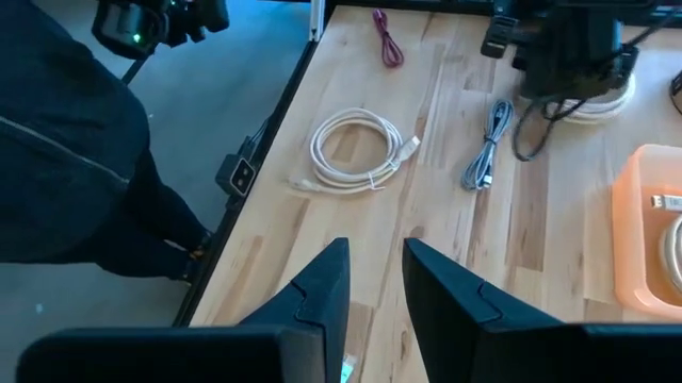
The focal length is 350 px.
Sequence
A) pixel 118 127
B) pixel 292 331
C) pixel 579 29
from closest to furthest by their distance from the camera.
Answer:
pixel 292 331 < pixel 579 29 < pixel 118 127

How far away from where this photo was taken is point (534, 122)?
0.506 m

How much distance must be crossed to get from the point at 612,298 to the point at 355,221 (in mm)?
311

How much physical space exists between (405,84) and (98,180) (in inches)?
22.67

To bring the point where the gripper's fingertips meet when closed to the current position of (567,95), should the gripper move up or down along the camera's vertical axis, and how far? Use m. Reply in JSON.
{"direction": "up", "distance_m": 0.126}

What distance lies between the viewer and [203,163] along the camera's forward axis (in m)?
1.627

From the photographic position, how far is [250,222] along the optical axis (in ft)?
1.614

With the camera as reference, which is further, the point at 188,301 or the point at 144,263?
the point at 144,263

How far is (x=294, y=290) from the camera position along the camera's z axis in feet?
0.231

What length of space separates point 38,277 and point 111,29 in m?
1.708

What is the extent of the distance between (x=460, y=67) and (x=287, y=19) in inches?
69.81

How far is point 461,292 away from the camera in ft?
0.228

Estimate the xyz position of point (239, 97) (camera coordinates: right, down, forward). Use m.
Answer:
(-0.565, -0.494, 1.796)

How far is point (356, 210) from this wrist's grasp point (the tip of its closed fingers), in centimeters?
37.0

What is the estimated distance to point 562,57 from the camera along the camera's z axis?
1.160 feet

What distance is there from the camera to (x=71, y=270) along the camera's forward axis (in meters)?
1.488

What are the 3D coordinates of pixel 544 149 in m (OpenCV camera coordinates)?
(0.277, -0.060, 0.484)

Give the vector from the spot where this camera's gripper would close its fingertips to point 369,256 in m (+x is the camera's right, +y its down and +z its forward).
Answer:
(0.017, 0.066, 0.338)

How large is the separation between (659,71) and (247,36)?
198.0 cm

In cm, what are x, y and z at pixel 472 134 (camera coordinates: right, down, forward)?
(18.5, -8.5, 51.0)

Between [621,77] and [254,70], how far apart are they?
1.805 metres

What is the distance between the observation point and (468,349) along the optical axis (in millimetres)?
62

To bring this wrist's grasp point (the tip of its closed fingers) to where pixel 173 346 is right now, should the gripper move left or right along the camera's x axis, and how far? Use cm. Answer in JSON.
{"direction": "left", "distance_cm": 2.8}

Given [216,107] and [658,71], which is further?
[216,107]

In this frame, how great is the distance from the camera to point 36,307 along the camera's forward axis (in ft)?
4.701

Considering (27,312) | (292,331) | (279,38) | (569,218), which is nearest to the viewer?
(292,331)

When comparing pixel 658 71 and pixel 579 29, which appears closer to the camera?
pixel 579 29
